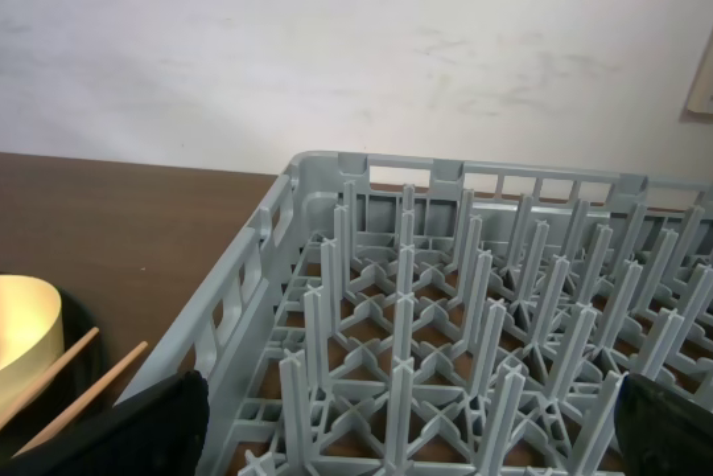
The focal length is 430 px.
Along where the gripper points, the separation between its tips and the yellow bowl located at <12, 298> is 18.0 cm.
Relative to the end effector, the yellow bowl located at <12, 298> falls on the left.
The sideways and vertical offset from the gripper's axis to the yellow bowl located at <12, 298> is 28.1 cm to the left and 9.2 cm down.
